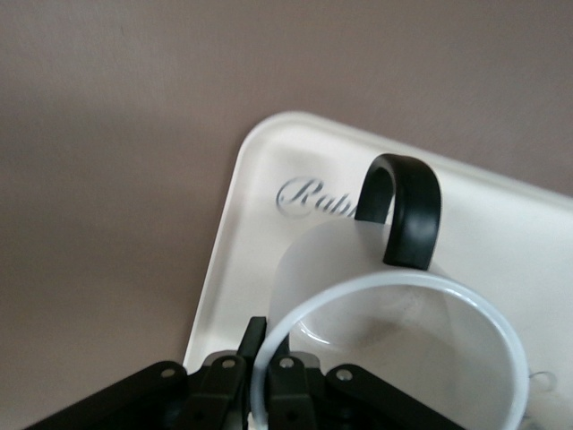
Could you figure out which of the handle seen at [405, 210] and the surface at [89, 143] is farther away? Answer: surface at [89, 143]
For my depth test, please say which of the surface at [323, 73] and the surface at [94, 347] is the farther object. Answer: surface at [94, 347]
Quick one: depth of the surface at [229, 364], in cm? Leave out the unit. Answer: 11.8
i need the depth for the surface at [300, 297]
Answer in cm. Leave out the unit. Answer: 11.4
